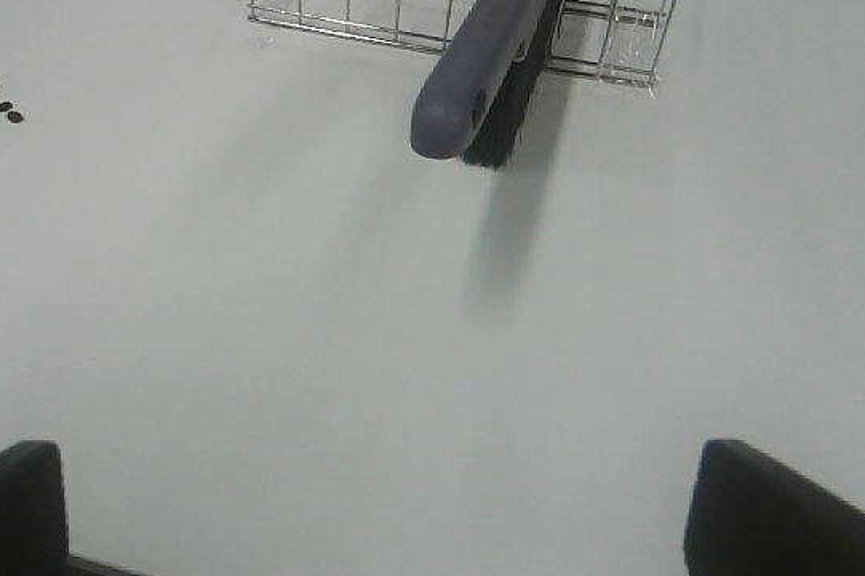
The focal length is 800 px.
**Question:** Give the end-effector-frame move to the brush near (498, 37), all three parts.
**Answer:** Right by 6.2cm / up by 4.8cm / forward by 29.1cm.

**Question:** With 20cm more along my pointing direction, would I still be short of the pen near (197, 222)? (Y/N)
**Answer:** I'd need a view that shows the pen, and this one doesn't.

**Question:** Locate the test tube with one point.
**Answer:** The camera can't see the test tube from here.

